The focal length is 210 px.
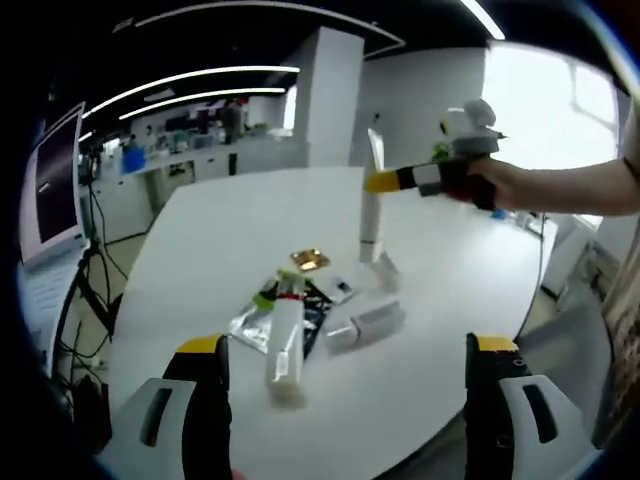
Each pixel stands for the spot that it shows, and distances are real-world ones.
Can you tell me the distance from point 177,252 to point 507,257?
0.878 metres

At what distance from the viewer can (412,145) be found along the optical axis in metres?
2.586

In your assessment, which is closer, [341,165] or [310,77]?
[310,77]

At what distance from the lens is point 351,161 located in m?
3.434

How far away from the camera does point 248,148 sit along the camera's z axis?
3.477ft

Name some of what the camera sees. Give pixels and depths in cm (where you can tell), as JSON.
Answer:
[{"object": "monitor", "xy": [55, 175]}, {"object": "foil sachet", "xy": [250, 325], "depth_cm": 26.2}, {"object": "white tube", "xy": [283, 345], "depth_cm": 20.7}, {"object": "white bottle", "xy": [365, 322], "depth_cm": 25.9}, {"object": "gold-lidded jar", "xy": [310, 260], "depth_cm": 41.1}, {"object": "white table", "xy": [200, 230], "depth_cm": 46.9}]

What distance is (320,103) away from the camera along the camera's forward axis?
2253 millimetres

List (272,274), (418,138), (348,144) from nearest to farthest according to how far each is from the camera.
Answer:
(272,274) → (418,138) → (348,144)

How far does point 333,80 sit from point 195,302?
2.895m

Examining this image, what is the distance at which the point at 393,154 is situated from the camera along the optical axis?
2879 mm

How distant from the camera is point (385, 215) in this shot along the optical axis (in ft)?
2.076

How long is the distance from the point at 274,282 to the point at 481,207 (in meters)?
0.336

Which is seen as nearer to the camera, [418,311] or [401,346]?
[401,346]

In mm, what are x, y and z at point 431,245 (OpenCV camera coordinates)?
(232, -2, 505)

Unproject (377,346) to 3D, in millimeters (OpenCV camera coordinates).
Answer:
(50, 133, 259)

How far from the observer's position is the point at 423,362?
0.776ft

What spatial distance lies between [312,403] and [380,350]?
11.3 cm

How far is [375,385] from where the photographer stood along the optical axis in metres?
0.210
